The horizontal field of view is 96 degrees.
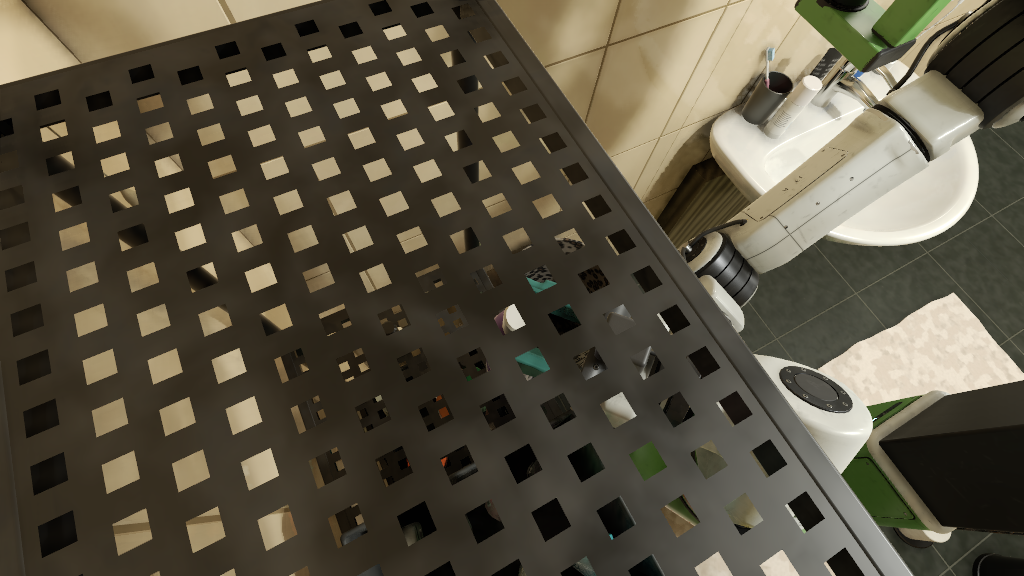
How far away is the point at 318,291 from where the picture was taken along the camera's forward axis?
18.2 centimetres

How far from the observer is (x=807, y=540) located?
0.516ft

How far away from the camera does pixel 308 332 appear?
0.575 feet

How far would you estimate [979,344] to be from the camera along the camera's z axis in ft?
6.11

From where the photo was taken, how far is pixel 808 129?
1132 millimetres

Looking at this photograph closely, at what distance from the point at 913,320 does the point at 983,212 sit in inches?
30.46

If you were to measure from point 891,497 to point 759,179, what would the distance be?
668mm

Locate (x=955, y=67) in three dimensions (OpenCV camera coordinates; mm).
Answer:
(470, -234, 489)

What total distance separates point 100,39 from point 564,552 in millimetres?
565

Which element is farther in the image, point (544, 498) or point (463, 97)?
point (463, 97)

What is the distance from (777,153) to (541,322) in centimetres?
118.3

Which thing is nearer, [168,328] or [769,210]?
[168,328]

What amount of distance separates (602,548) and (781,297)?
80.82 inches

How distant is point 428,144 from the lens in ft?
0.70

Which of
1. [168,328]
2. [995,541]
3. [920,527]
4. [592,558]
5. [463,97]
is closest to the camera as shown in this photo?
[592,558]

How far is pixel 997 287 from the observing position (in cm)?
198.1

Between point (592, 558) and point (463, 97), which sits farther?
point (463, 97)

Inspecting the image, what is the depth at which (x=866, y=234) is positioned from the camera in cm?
101.6

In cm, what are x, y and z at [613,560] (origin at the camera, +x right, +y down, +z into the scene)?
(3.3, 8.9, 15.1)

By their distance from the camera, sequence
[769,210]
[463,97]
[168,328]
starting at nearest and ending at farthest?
[168,328] → [463,97] → [769,210]

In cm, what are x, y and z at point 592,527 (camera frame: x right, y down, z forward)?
(2.7, 8.0, 15.5)

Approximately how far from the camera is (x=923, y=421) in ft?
2.38

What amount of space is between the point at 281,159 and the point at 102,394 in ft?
1.76
